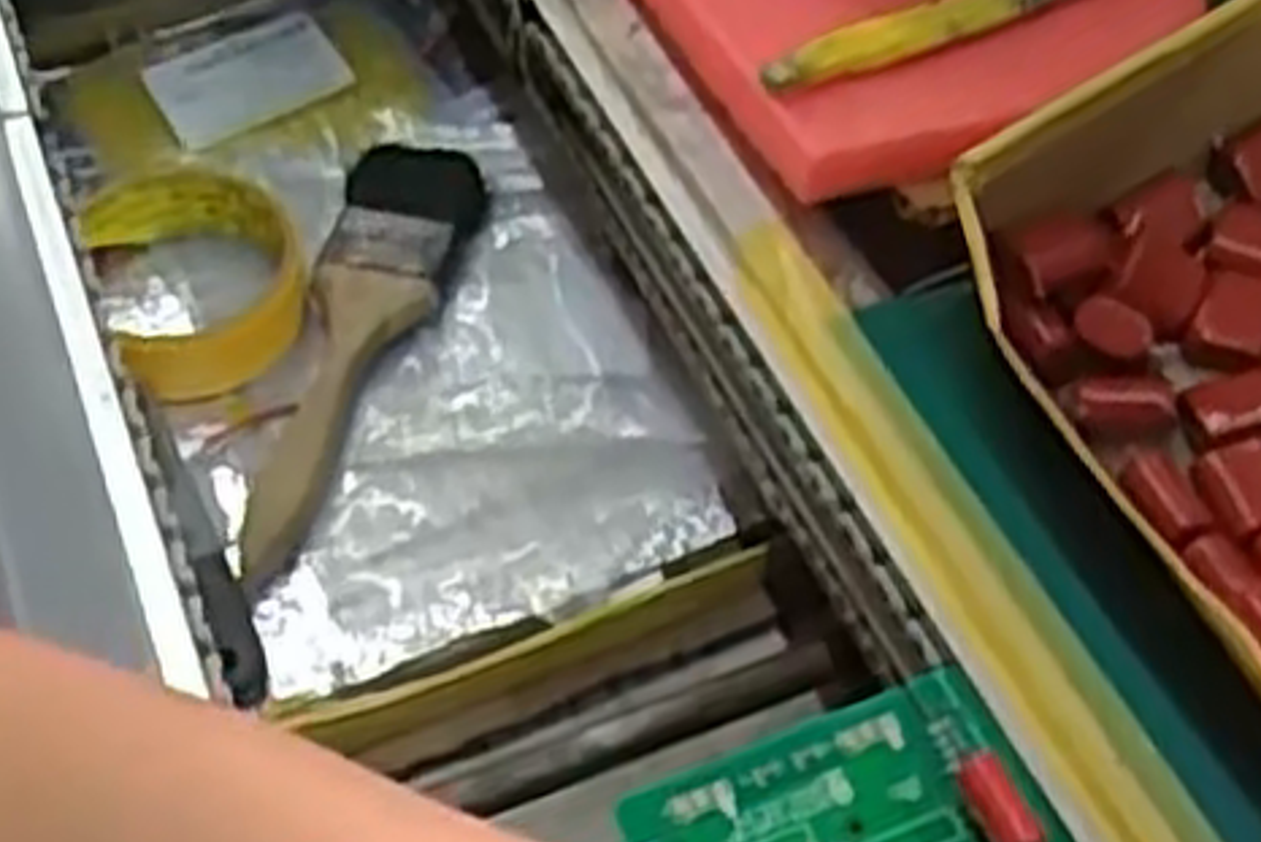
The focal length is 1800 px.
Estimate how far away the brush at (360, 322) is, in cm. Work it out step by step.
Edge pixels: (423, 148), (258, 597)
Real size across the line of sight ≈ 17.1 cm
Size in pixels = √((423 - 258)² + (597 - 148)²) = 478 px
Depth = focal length × real size / size in pixels = 1800 × 17.1 / 478 = 64.4 cm
